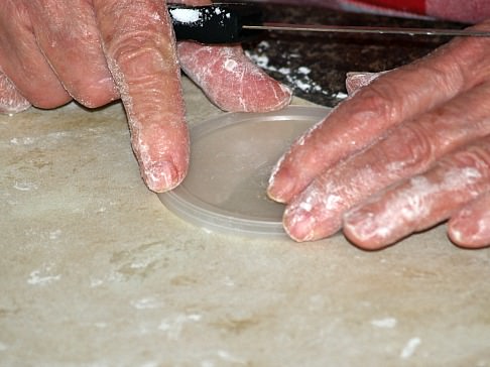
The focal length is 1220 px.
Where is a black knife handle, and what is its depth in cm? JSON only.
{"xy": [214, 22], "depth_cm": 74.5}
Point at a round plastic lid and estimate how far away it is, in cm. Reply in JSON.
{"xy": [239, 170], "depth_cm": 73.0}
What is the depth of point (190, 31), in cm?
76.0
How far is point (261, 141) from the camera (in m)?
0.76
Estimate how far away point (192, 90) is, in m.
0.84
